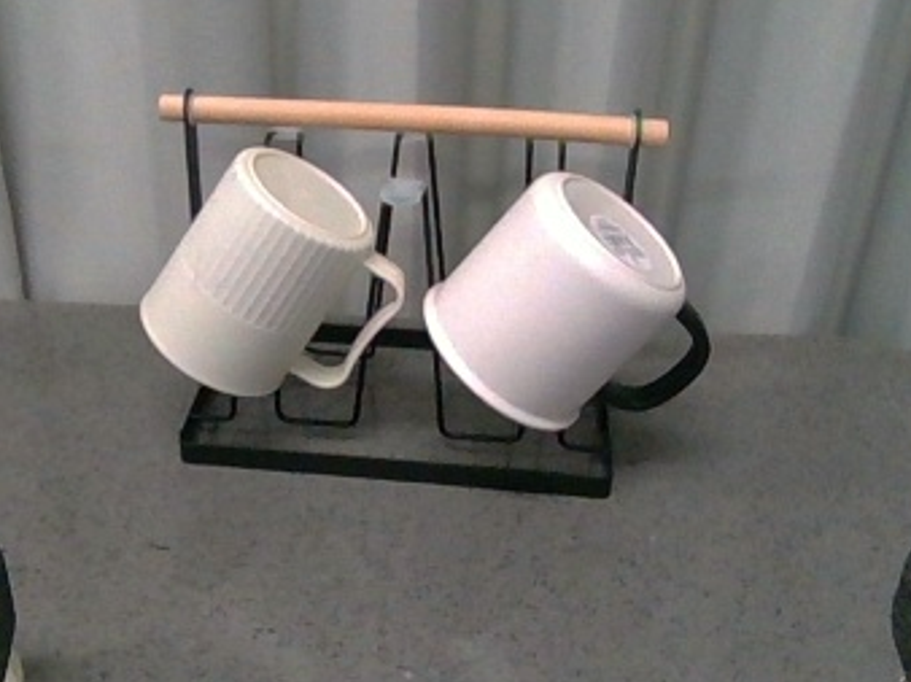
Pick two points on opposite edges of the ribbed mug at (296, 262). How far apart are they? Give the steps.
Real span ≈ 11.7 cm
Edges: (212, 390), (345, 190)
Span in the image = √((345 - 212)² + (390 - 190)²) = 240 px
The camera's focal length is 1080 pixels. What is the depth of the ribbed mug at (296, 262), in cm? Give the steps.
Distance from the camera = focal length · real span / span in the image = 1080 · 11.7 / 240 = 52.6 cm
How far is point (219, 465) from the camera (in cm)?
56.7
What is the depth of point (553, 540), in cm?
51.7
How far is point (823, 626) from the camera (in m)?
0.47
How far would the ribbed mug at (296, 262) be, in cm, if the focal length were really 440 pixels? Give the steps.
Distance from the camera = focal length · real span / span in the image = 440 · 11.7 / 240 = 21.4 cm
